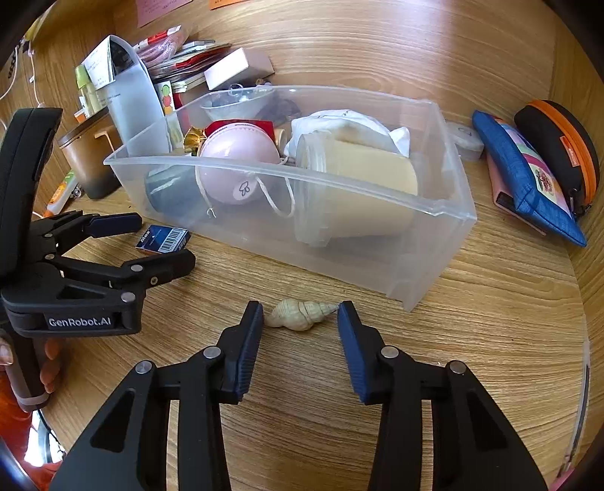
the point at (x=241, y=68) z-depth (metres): 0.222
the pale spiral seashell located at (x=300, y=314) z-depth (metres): 0.119
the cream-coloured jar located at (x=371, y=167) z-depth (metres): 0.113
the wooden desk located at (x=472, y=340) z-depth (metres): 0.106
